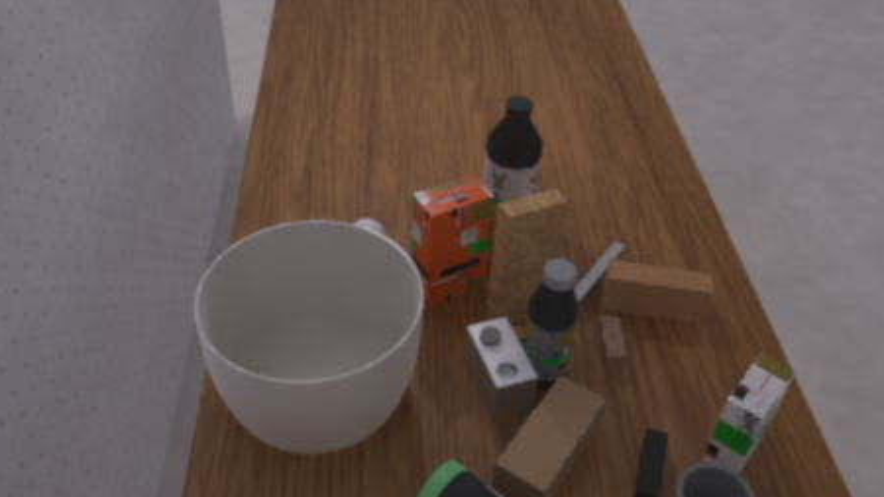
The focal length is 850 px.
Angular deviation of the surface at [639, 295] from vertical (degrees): 0
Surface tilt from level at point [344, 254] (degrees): 87
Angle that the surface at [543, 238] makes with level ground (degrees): 90
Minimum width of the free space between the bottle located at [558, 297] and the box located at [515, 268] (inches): 1.8
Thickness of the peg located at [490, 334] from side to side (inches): 0.8
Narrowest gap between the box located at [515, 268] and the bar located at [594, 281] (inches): 0.7
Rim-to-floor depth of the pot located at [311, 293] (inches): 4.6
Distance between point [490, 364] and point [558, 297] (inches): 3.7
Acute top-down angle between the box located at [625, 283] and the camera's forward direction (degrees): 82
